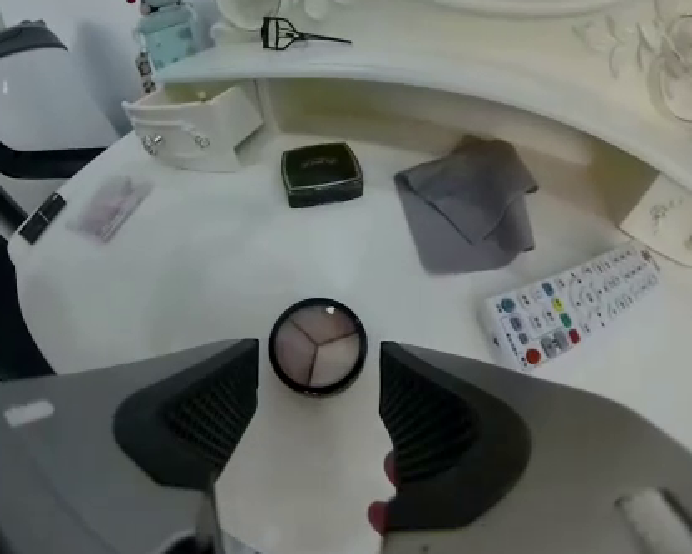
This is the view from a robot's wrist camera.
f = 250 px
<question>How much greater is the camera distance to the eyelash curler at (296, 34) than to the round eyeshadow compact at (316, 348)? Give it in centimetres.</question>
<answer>6.1 cm.</answer>
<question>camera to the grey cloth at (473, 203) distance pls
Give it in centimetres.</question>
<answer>18.7 cm.</answer>
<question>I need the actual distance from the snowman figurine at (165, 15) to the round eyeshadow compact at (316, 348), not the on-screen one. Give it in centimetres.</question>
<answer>45.4 cm.</answer>
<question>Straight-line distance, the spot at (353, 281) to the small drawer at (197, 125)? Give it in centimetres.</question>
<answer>19.6 cm.</answer>
